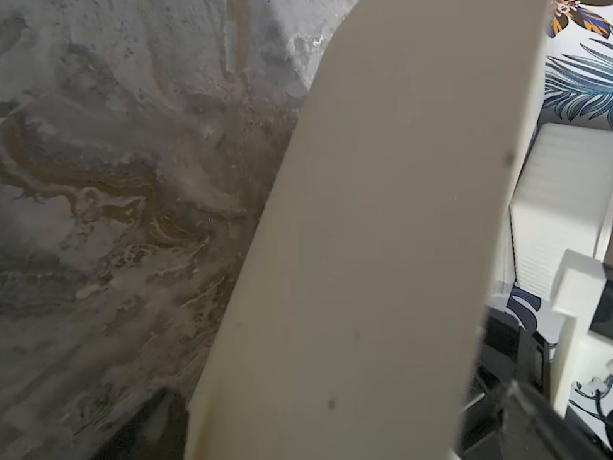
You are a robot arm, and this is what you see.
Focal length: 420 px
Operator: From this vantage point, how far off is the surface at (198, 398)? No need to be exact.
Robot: 0.16 m
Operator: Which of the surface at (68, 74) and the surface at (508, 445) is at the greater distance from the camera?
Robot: the surface at (68, 74)
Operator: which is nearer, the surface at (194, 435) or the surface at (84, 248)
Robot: the surface at (194, 435)
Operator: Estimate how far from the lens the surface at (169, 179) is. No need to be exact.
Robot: 0.17 m
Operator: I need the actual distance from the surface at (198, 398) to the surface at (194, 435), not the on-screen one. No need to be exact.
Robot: 0.02 m
